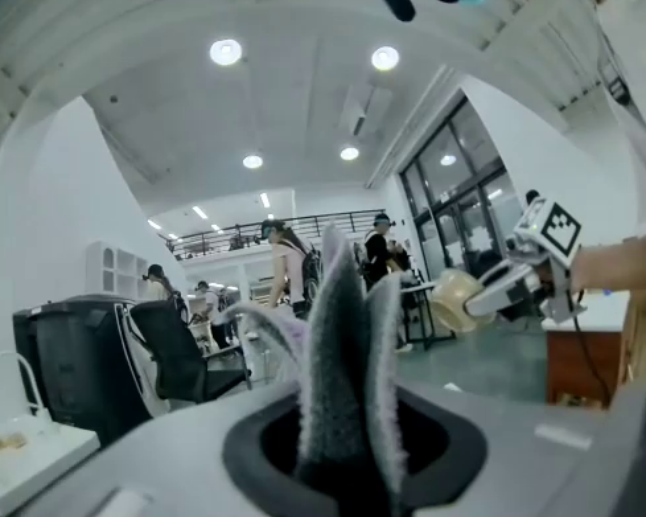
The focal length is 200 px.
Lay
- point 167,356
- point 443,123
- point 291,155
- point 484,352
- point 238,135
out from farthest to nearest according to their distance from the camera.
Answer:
point 291,155
point 238,135
point 443,123
point 484,352
point 167,356

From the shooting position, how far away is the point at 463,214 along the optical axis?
169.74 inches

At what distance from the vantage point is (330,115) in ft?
16.586

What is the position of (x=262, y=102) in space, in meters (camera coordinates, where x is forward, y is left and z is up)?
(4.322, 1.578, 3.907)

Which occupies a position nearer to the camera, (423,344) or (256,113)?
(423,344)

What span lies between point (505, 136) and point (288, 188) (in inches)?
253.17

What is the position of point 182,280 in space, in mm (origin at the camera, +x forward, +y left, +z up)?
(3794, 2957, -425)

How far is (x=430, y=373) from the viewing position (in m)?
1.458

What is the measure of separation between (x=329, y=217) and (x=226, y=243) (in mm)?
3529

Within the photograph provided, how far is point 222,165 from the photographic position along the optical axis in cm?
587.7

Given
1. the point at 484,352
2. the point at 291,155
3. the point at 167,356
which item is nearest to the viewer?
the point at 167,356

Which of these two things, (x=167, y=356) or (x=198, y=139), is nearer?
(x=167, y=356)

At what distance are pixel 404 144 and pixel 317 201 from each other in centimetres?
338.3

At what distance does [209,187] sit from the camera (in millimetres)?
6384

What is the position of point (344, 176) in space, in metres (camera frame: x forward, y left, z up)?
(7.281, -0.758, 3.103)

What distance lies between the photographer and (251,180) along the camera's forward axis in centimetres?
662.9

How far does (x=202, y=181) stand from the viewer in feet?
20.124

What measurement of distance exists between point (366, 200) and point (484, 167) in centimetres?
428.0

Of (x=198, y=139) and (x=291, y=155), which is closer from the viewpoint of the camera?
(x=198, y=139)

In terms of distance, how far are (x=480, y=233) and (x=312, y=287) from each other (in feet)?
14.739

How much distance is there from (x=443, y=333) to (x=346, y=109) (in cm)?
557.6

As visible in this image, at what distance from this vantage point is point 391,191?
6.646 metres

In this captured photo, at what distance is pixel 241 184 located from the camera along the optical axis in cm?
666.1
